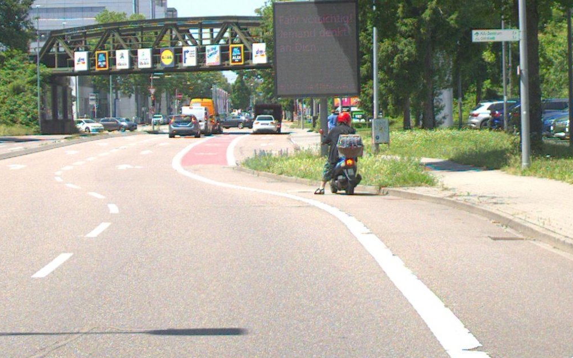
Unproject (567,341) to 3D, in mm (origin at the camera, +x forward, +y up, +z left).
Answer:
(12859, -1069, -1854)

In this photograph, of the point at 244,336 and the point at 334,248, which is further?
the point at 334,248

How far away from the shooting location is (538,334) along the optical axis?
1329 centimetres

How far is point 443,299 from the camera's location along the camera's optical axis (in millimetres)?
15705

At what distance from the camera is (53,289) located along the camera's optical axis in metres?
16.7

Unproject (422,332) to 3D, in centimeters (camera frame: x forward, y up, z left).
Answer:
(1346, -105, -94)

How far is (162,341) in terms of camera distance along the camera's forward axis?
12980mm

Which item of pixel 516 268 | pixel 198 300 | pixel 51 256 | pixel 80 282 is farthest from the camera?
pixel 51 256

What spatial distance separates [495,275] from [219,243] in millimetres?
5239

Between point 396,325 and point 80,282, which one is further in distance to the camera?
point 80,282

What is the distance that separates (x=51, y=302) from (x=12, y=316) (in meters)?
1.14

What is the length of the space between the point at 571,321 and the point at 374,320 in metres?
1.43

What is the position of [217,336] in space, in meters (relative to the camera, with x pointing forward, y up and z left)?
(13.19, -1.06, 0.47)

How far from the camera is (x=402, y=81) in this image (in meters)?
79.9

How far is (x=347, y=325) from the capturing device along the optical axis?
13.9 metres

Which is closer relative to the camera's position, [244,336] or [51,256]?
[244,336]

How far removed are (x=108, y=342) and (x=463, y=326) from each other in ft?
8.46

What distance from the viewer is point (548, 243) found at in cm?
2279

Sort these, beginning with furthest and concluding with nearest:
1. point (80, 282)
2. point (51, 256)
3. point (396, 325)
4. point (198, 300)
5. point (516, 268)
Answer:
point (51, 256) > point (516, 268) > point (80, 282) > point (198, 300) > point (396, 325)

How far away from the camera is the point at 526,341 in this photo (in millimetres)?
12930

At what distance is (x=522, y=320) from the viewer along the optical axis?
1408cm

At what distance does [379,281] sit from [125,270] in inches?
104

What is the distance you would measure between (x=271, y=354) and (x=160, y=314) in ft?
8.38
